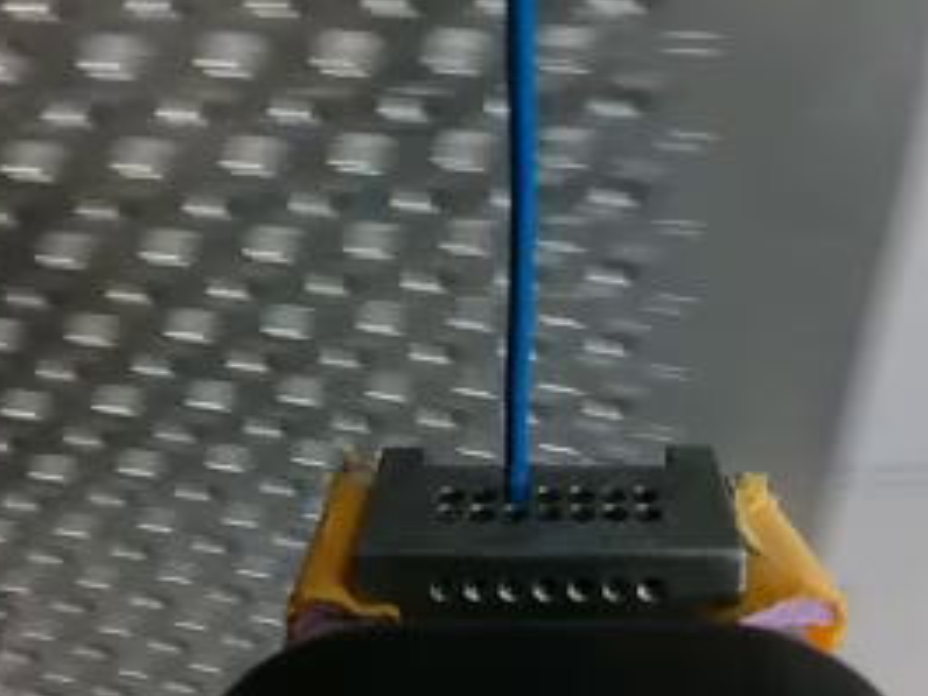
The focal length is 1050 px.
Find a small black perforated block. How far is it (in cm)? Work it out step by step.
Pixel: (621, 540)
Endpoints: (362, 533), (737, 533)
Span in the image = 737 - 362 = 375 px
True span ≈ 4.0 cm
Distance = focal length * true span / span in the image = 1050 * 4.0 / 375 = 11.2 cm
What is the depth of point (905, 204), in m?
0.22
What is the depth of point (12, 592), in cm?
27.1
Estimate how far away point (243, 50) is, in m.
0.19
